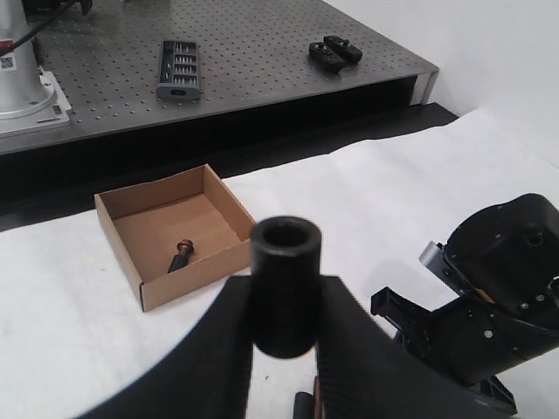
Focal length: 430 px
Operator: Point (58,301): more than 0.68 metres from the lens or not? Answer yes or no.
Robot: No.
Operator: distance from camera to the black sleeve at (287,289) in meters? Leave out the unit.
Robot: 0.103
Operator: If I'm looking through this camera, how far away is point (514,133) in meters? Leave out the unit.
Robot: 0.827
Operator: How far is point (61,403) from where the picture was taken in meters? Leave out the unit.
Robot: 0.384
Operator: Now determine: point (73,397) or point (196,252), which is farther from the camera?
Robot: point (196,252)
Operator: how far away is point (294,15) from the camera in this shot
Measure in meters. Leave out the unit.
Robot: 1.053
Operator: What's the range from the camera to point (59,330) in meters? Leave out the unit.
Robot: 0.435
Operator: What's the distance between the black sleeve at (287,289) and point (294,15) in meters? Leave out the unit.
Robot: 1.052
